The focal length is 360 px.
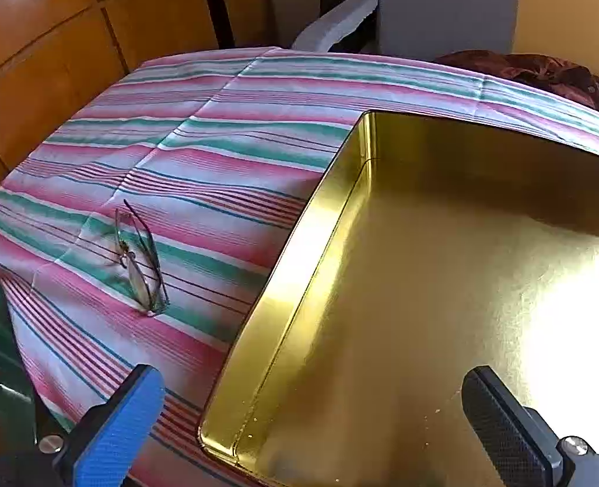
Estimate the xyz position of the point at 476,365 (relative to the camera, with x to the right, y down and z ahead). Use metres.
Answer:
(0.103, 0.070, 0.181)

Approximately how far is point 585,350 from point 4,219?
62.6cm

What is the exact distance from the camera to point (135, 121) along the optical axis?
44.4cm

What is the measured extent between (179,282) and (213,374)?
79 millimetres

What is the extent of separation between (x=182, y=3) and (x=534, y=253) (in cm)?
102.8

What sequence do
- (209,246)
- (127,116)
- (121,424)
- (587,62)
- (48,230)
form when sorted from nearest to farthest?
(121,424), (209,246), (48,230), (127,116), (587,62)

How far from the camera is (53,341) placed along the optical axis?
23.1 centimetres

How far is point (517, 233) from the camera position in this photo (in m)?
0.234

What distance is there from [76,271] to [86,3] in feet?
2.178

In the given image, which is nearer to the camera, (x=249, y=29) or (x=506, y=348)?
(x=506, y=348)

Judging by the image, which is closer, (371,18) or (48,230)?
(48,230)

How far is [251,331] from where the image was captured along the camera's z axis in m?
0.168

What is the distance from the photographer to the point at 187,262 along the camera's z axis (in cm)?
26.3

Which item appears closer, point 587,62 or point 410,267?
point 410,267

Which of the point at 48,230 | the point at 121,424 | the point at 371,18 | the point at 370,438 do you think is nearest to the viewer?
the point at 121,424

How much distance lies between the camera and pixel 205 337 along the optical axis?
0.723 ft

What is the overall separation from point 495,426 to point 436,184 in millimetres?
230

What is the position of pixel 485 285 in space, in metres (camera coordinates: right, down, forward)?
(0.123, 0.027, 0.213)

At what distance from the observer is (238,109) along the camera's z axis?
0.407m

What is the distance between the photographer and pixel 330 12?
69.4cm

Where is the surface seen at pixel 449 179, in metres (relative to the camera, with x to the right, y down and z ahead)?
(0.126, -0.055, 0.280)

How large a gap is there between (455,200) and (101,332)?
0.291m

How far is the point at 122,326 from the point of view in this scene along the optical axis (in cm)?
23.2
